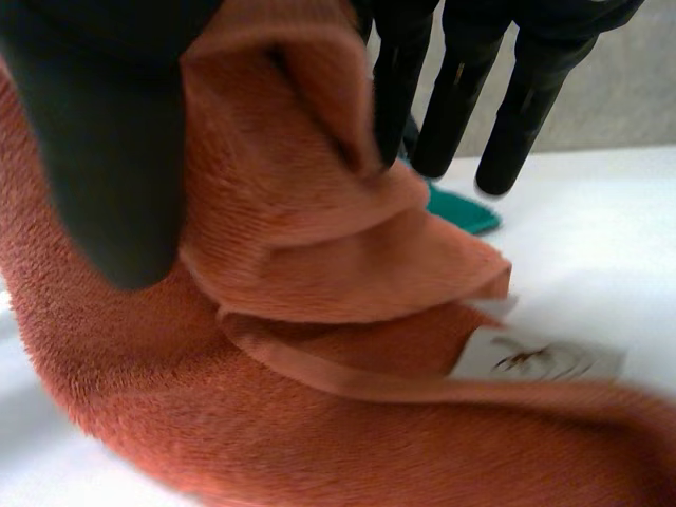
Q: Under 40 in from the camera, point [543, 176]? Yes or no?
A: Yes
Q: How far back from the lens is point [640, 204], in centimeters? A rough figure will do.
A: Roughly 36 cm
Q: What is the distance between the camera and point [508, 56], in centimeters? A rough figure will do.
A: Roughly 60 cm
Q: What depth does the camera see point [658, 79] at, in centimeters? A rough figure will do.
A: Roughly 48 cm
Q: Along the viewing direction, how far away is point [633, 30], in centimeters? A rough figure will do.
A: Roughly 48 cm
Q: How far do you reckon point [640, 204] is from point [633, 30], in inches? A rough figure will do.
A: Roughly 10 in
